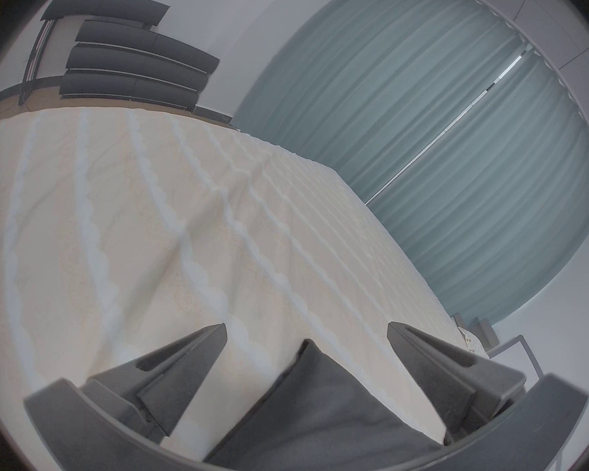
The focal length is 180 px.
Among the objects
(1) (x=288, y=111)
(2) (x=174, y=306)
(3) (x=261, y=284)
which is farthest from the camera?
(1) (x=288, y=111)

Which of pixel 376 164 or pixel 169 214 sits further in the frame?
pixel 376 164

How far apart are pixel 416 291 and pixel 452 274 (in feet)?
3.03

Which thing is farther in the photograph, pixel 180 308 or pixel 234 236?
pixel 234 236

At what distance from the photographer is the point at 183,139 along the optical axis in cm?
24.3

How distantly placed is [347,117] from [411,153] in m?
0.58

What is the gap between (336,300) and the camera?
23.4 centimetres

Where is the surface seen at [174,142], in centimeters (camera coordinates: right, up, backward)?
(-18.5, 14.2, -22.2)

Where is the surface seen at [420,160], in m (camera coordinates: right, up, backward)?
(0.913, 0.557, -1.041)

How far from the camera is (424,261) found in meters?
1.17

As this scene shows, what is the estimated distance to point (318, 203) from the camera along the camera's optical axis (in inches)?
17.60

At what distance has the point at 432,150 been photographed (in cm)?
97.9

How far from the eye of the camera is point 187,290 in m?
0.12

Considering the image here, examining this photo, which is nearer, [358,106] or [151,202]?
[151,202]

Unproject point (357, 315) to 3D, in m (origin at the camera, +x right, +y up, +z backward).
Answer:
(0.096, -0.123, -0.243)

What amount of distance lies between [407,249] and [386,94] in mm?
1238

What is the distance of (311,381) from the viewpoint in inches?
4.77

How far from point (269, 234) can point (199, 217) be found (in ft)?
0.30

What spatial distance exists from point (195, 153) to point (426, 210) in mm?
1419

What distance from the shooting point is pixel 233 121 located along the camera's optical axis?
1801 millimetres

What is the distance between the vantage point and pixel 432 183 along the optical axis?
1036 millimetres

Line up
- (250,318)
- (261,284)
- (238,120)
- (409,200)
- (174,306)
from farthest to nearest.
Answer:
(238,120)
(409,200)
(261,284)
(250,318)
(174,306)

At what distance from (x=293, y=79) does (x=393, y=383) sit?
2.07 meters
